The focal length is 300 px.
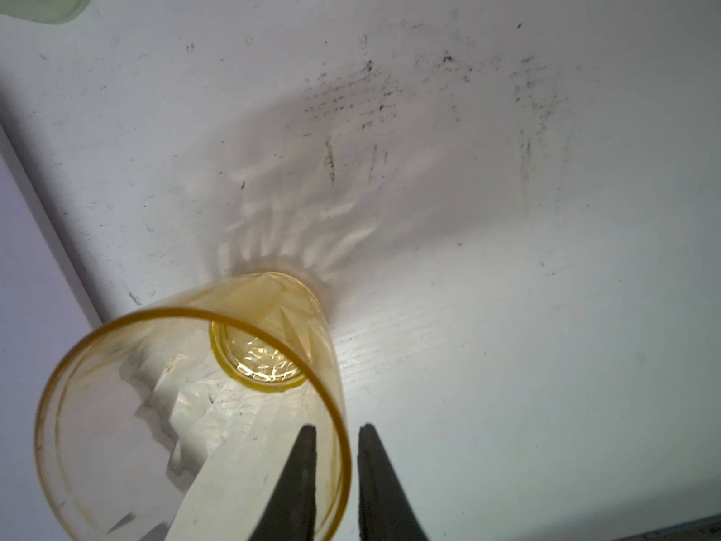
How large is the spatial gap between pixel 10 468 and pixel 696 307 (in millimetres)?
401

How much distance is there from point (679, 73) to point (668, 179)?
0.150 ft

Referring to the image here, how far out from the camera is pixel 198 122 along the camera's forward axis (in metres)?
0.14

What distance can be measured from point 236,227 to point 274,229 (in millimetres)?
20

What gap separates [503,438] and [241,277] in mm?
175

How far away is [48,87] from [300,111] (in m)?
0.12

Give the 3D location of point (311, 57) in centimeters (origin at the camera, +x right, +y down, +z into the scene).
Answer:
(-2.4, -9.4, 14.1)

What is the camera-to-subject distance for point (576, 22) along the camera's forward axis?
0.15 metres

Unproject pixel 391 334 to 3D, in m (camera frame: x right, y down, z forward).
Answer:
(0.016, 0.033, 0.171)

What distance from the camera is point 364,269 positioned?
16.3 cm

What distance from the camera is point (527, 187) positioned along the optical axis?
6.31 inches

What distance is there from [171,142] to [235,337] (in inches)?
3.85

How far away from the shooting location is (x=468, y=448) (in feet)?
0.62

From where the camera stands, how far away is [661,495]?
203 millimetres

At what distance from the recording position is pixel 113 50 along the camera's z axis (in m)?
0.13

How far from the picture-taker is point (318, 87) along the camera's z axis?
0.14 m

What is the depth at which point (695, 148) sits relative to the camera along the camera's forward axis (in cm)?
16.2

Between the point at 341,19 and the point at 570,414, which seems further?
the point at 570,414

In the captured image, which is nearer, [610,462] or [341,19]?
[341,19]

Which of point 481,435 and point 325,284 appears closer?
point 325,284

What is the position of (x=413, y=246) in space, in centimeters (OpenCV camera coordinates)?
(2.7, -1.2, 16.2)
